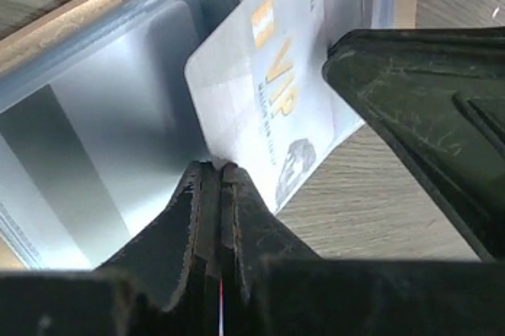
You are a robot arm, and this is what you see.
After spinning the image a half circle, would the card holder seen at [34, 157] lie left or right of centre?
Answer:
Right
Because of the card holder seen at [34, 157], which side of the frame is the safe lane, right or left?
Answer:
Right
